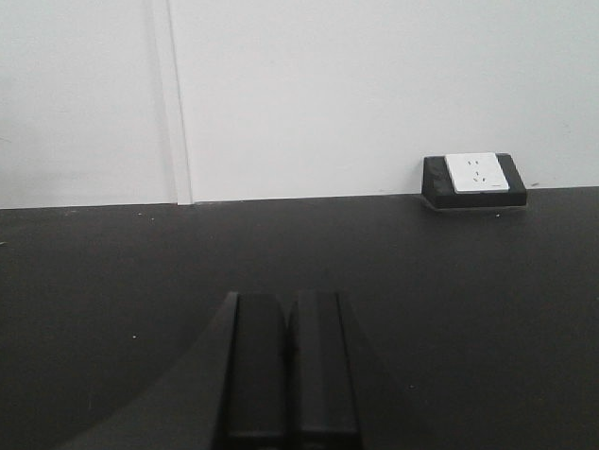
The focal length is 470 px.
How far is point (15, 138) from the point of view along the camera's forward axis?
0.78 metres

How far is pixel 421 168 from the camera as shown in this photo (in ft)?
2.68

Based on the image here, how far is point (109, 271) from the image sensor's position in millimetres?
576

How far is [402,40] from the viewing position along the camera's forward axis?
73.9 cm

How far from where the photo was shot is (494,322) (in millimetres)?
451

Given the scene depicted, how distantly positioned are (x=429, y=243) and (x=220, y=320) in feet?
1.83

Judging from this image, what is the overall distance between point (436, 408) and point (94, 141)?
681mm

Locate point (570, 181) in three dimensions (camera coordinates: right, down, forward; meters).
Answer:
(0.473, -0.077, 0.833)

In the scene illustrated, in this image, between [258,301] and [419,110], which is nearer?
[258,301]

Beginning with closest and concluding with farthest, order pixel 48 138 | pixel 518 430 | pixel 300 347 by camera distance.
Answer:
pixel 300 347 → pixel 518 430 → pixel 48 138

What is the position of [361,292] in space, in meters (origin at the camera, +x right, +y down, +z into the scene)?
(0.067, 0.073, 0.510)

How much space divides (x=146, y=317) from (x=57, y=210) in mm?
439

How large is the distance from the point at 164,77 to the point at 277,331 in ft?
2.40

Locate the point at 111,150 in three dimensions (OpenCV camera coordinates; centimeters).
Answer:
(-32.0, -12.7, 79.1)

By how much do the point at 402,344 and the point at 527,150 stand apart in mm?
542

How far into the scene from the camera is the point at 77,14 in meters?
0.71

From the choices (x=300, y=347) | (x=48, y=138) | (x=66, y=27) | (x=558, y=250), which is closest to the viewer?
(x=300, y=347)

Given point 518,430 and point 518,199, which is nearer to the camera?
point 518,430

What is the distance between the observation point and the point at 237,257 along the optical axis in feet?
1.99

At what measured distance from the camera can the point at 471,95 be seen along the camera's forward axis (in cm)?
77.3

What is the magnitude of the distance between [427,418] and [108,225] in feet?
1.86

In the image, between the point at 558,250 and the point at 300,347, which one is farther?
the point at 558,250

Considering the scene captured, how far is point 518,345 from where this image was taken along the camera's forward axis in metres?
0.42
